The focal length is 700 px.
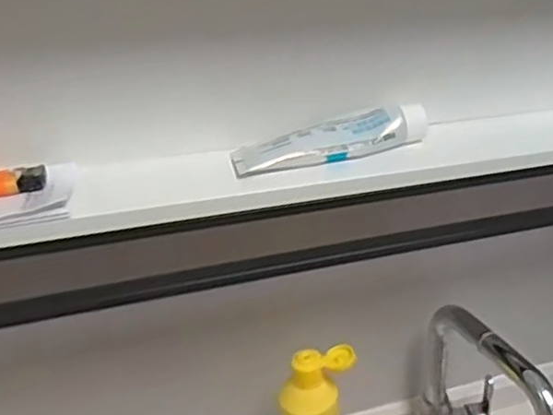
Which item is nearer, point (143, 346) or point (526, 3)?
point (526, 3)

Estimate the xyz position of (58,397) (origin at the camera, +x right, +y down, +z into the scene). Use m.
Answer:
(-0.219, 0.195, 0.812)

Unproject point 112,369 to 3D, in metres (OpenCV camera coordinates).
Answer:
(-0.170, 0.172, 0.831)

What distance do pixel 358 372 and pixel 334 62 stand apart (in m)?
0.37

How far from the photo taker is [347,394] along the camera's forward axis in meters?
0.84

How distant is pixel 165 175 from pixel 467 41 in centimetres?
39.2

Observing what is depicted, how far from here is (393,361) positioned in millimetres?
832

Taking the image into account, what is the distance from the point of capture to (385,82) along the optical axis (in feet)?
2.79

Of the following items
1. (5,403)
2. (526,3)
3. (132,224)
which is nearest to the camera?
(132,224)

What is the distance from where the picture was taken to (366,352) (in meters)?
0.84

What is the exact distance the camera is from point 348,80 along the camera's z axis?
86.4 centimetres

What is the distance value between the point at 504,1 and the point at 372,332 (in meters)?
0.41

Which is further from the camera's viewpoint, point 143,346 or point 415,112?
point 143,346

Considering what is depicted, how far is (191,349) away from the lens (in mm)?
851

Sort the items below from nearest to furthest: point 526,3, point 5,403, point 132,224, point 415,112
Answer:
point 132,224, point 415,112, point 526,3, point 5,403

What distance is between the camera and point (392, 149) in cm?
59.4

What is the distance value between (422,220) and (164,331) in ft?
1.04

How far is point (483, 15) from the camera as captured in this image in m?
0.74

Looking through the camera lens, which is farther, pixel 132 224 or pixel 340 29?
pixel 340 29

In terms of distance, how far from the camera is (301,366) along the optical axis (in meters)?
0.63

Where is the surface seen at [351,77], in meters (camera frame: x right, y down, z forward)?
(0.094, -0.162, 0.861)

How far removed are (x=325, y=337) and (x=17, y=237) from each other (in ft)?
1.39

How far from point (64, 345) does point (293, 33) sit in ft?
1.40
